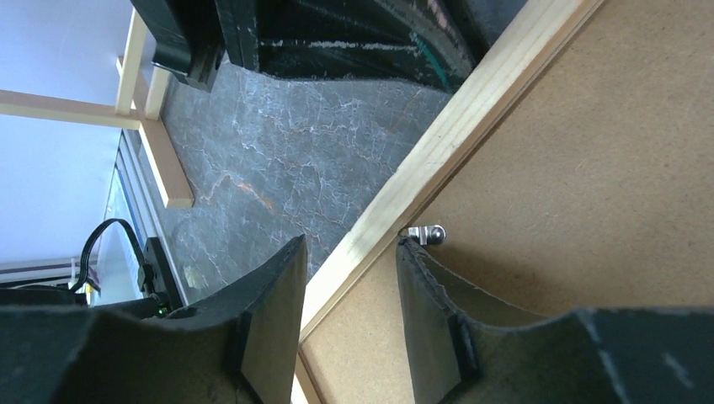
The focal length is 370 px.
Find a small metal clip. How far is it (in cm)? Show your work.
Position in the image: (427, 235)
Edge pixels: (408, 236), (445, 234)
Apparent span = sqrt((445 - 408)^2 + (236 - 234)^2) = 37 px
Actual span: about 1.5 cm
Distance = focal length * actual span / apparent span = 370 * 1.5 / 37 = 15.0 cm
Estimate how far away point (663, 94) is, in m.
0.095
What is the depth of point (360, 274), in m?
0.173
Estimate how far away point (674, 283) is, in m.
0.094
